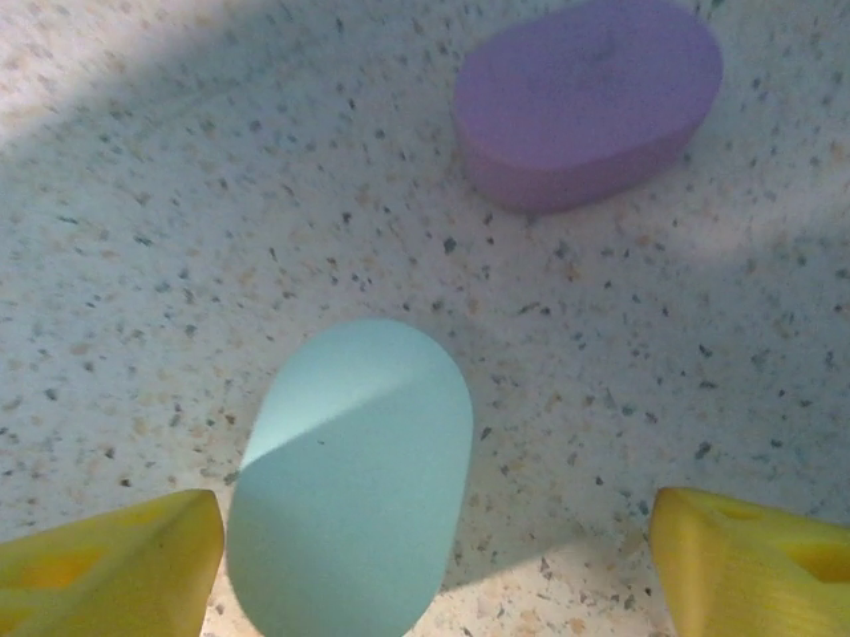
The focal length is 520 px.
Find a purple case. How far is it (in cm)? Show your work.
Location: (589, 100)
Opposite edges: (460, 144), (721, 57)
Span in pixels = √((721 − 460)² + (144 − 57)²) = 275 px
Physical span ≈ 5.9 cm
Distance = focal length × physical span ÷ span in pixels = 520 × 5.9 ÷ 275 = 11.2 cm
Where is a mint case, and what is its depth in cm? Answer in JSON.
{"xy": [352, 478], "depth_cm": 8.9}
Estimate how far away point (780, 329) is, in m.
0.12
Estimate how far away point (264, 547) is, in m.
0.09
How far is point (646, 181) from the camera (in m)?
0.13
